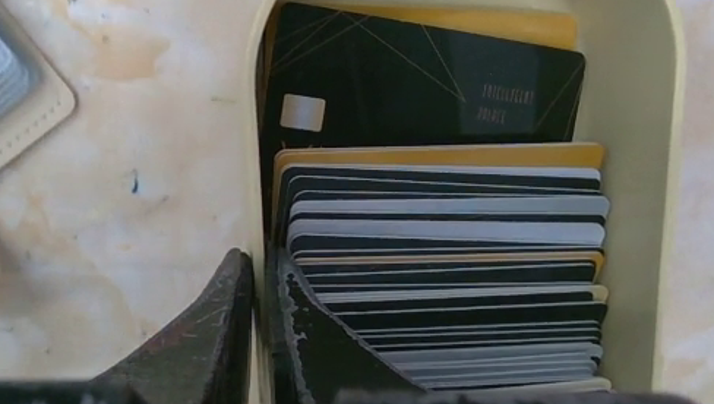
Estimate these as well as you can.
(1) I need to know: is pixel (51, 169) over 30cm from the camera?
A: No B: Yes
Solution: A
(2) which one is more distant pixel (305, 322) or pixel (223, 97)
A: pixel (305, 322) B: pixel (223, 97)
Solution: B
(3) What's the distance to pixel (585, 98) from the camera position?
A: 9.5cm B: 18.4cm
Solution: B
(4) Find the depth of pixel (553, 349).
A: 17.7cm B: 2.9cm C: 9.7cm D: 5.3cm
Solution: A
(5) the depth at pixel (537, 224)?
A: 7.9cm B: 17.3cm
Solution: B
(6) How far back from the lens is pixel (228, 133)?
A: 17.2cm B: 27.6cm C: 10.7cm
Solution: A
